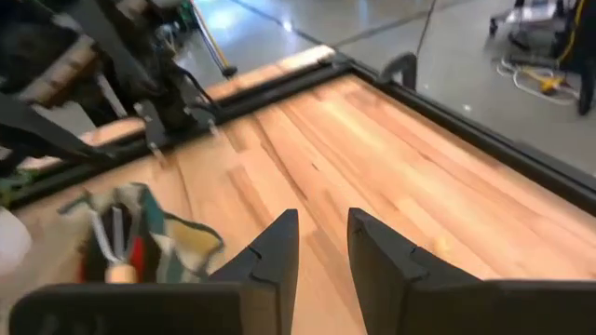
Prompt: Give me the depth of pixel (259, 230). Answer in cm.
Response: 37.9cm.

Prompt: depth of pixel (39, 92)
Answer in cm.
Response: 21.8cm.

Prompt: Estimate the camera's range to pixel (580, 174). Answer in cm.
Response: 33.6cm.

